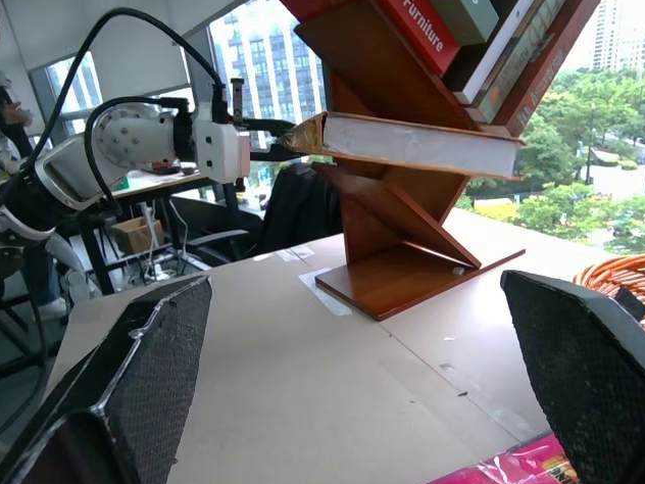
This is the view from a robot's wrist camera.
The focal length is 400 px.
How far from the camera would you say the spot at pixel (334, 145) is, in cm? About 34.3 centimeters from the camera.
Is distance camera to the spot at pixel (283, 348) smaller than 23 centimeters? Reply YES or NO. NO.
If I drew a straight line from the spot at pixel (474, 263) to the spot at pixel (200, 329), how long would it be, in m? Estimated: 0.528 meters.
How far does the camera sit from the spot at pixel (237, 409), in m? Approximately 0.368 meters.
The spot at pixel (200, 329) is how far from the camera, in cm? It's roughly 9.5 centimeters from the lens.
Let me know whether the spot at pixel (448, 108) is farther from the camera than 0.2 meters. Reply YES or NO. YES.
